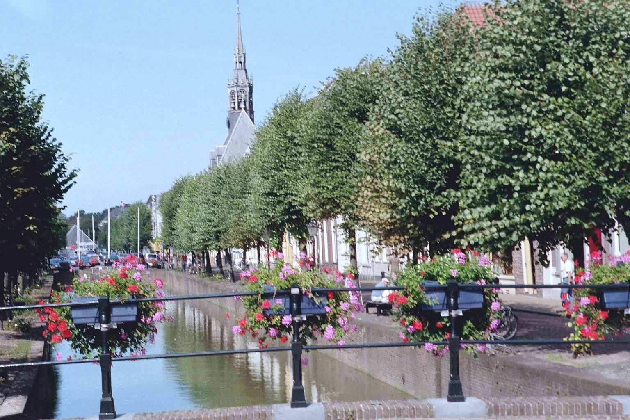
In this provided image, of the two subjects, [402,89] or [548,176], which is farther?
[402,89]

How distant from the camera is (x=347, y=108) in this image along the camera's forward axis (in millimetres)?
25359

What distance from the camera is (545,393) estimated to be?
1143 centimetres

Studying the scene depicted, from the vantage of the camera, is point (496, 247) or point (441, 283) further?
point (496, 247)

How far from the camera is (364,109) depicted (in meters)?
25.2

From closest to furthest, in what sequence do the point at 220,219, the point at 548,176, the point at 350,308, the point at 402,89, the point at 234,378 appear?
the point at 350,308 → the point at 548,176 → the point at 402,89 → the point at 234,378 → the point at 220,219

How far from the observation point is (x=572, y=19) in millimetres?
14094

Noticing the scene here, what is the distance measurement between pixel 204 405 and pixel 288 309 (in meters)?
10.4

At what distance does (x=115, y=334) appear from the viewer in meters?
7.97

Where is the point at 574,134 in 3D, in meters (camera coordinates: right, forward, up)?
(4.16, 13.60, 1.22)

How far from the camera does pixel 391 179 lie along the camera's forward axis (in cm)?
1805

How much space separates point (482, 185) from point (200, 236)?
4136cm

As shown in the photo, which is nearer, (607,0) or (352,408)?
(352,408)

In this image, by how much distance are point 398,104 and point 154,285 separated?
10474 millimetres

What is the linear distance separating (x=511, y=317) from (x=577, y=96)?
416cm

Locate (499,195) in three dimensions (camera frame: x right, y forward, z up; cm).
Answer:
(311, 1425, 24)

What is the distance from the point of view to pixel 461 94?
1702 cm

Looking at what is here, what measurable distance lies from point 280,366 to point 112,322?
1657cm

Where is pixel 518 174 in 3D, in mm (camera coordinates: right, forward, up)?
(3343, 13891, 582)

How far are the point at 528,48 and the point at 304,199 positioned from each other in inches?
553

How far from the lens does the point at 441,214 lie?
18.8 m

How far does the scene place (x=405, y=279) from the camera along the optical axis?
27.8 feet

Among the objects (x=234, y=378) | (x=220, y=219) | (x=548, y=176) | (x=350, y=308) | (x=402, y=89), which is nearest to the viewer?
(x=350, y=308)
